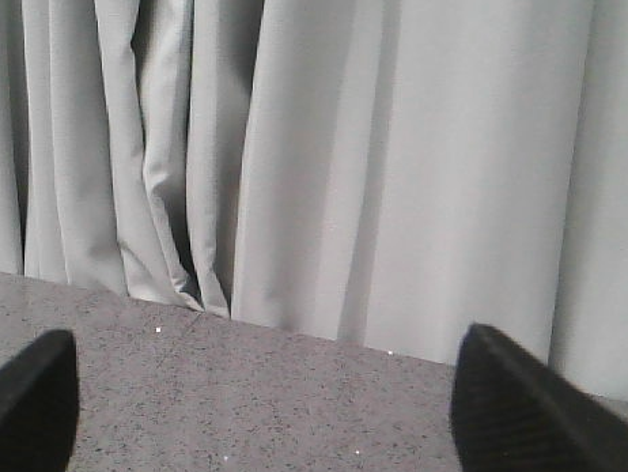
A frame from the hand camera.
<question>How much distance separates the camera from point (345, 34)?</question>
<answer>Close to 57.9 centimeters.</answer>
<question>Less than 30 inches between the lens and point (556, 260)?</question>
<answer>yes</answer>
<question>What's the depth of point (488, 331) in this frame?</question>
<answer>The depth is 11.6 centimeters.</answer>
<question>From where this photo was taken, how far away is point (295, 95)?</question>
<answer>57.6 centimeters from the camera.</answer>
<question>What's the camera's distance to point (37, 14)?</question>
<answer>58.3 centimeters or so.</answer>
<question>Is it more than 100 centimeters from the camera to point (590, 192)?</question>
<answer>no</answer>
